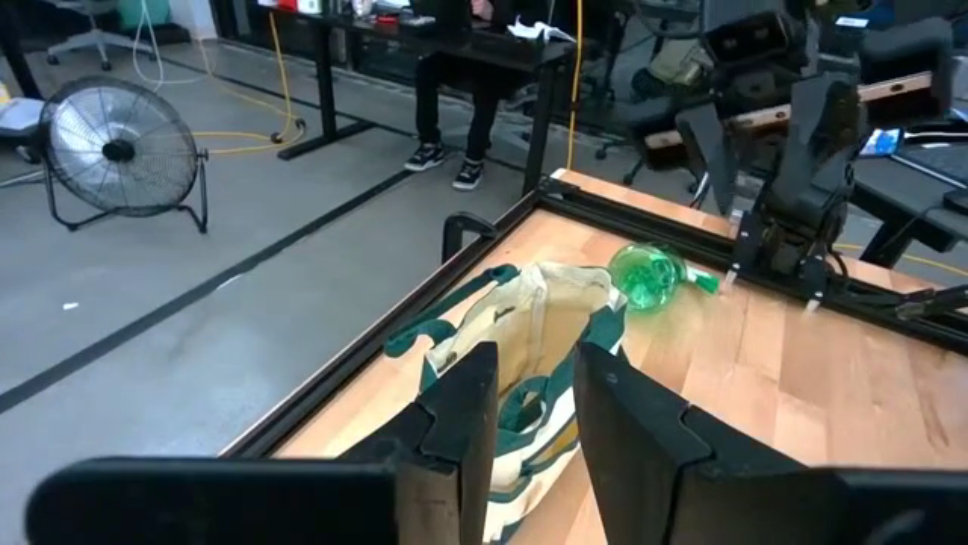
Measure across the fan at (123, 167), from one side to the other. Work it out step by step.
Real size ~ 54.0 cm
Opposite edges: (122, 215), (125, 82)
Size in pixels = sqrt((125 - 122)**2 + (215 - 82)**2) = 133 px
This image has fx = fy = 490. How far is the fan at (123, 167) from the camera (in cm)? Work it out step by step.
Depth = focal length * real size / size in pixels = 490 * 54.0 / 133 = 198.9 cm
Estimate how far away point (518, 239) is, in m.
0.736
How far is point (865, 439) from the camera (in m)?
0.493
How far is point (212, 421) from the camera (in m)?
1.405
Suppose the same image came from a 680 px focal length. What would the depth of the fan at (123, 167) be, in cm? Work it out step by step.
Depth = focal length * real size / size in pixels = 680 * 54.0 / 133 = 276.1 cm
